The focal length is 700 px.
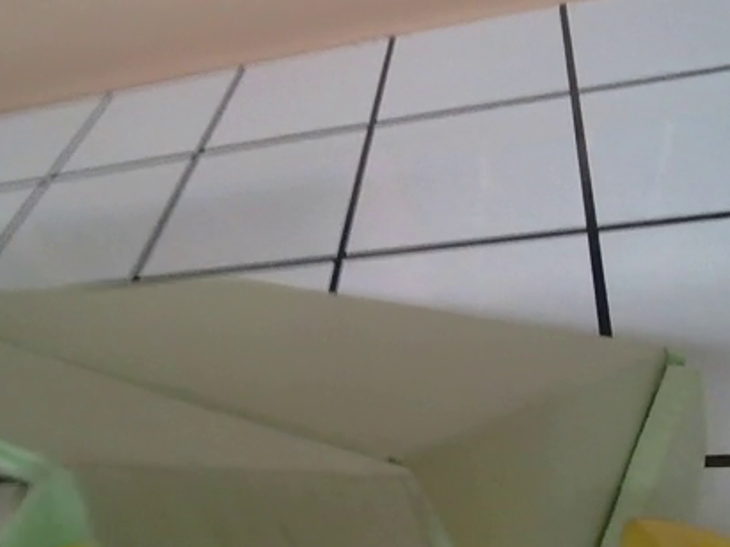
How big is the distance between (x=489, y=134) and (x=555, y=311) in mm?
118

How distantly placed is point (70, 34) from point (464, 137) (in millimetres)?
324

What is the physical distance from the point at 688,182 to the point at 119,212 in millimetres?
269

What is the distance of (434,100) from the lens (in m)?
0.363

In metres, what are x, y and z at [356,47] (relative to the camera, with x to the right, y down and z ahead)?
(-0.005, -0.138, 0.433)

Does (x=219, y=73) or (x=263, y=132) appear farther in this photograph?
(x=219, y=73)

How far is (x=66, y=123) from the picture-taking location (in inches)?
18.51

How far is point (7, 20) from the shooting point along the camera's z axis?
50.3 cm

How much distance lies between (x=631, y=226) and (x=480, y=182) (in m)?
0.070

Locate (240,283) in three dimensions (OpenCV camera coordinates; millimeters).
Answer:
(-51, 4, 292)

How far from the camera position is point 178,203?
0.357m

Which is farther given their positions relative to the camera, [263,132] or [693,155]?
[263,132]

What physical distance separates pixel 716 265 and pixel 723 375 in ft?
0.154

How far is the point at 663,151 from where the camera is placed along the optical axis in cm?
28.4

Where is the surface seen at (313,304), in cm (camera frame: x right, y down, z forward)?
(-1.8, 1.1, 25.0)

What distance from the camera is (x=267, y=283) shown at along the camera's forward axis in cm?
29.0

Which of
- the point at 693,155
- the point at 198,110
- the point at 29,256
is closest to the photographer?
the point at 693,155

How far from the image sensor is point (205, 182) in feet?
1.198

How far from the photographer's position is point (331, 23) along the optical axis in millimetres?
466

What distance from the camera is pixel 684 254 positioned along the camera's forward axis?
9.49 inches

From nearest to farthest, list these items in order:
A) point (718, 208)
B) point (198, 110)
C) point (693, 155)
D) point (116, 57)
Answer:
point (718, 208) → point (693, 155) → point (198, 110) → point (116, 57)

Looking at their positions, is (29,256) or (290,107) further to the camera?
(290,107)

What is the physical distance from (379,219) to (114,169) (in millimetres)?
183
